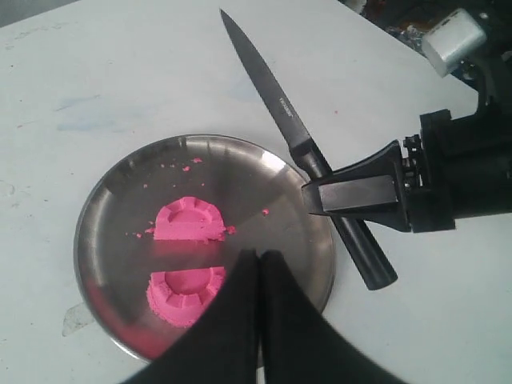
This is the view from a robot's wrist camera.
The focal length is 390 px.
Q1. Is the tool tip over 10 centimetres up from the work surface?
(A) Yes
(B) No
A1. A

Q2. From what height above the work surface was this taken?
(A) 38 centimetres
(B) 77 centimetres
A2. A

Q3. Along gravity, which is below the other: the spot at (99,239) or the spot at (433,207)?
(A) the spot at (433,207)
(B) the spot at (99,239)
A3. B

